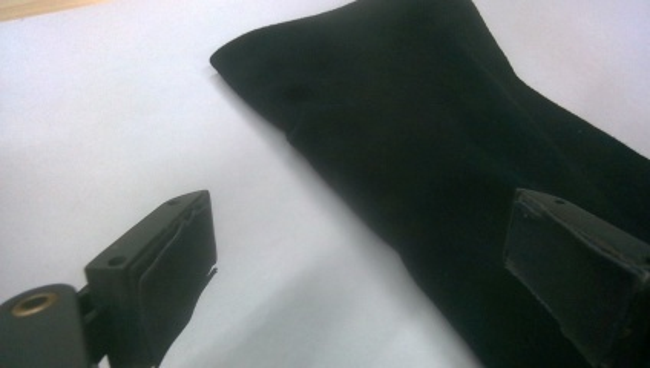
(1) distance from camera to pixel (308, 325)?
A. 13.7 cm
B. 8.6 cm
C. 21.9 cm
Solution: A. 13.7 cm
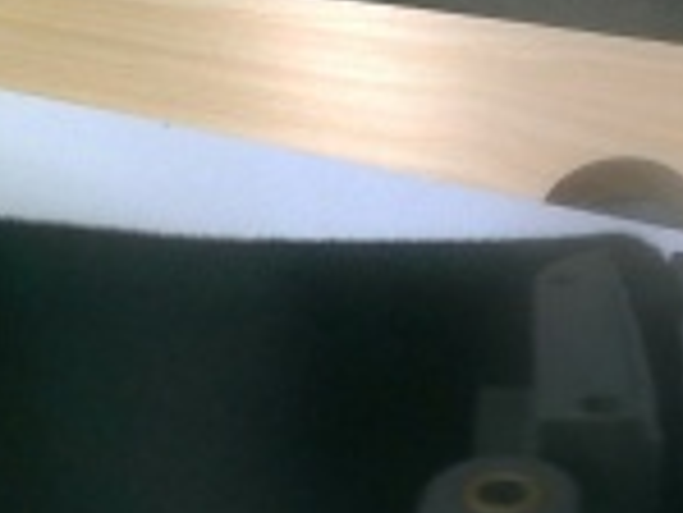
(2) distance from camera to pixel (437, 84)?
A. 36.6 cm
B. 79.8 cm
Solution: A. 36.6 cm
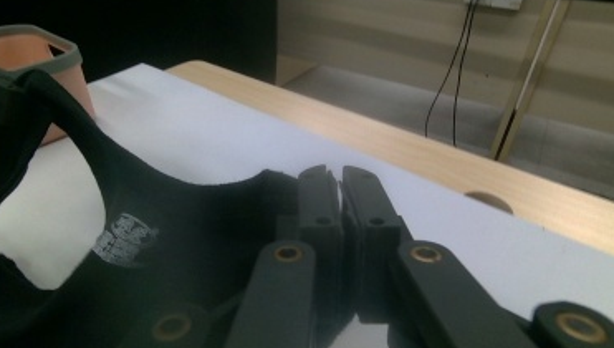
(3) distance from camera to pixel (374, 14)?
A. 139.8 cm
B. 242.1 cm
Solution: A. 139.8 cm
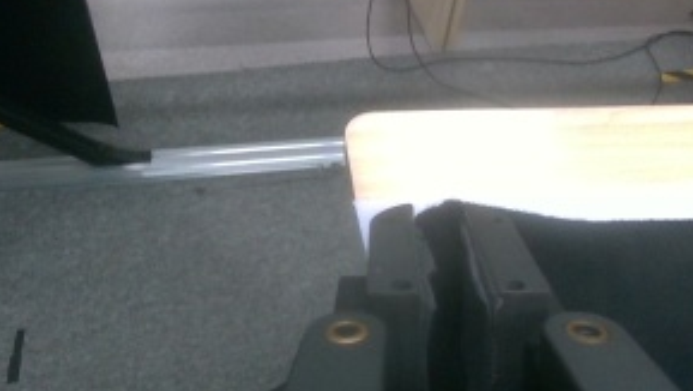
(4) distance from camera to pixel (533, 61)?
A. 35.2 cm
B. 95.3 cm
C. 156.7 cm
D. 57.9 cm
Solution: C. 156.7 cm
